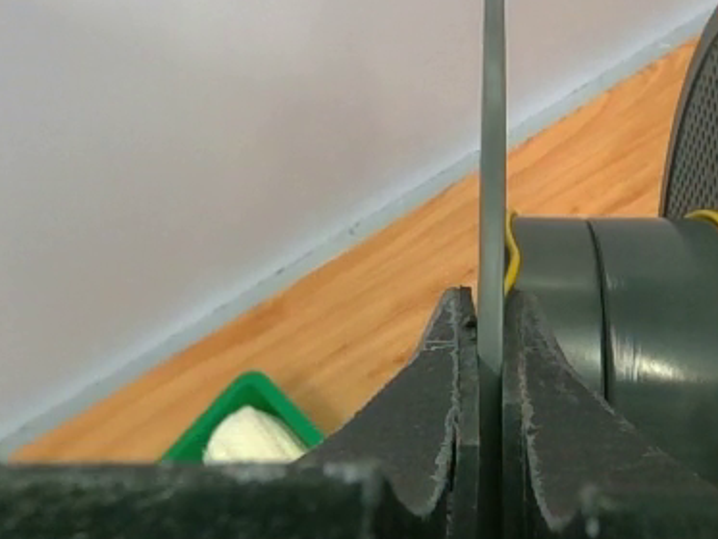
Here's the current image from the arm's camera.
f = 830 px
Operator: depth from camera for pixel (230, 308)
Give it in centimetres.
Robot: 80.7 centimetres
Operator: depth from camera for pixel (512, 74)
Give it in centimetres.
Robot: 74.0 centimetres
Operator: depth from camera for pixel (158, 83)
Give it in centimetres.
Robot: 63.9 centimetres
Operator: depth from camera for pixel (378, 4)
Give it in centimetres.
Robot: 64.6 centimetres
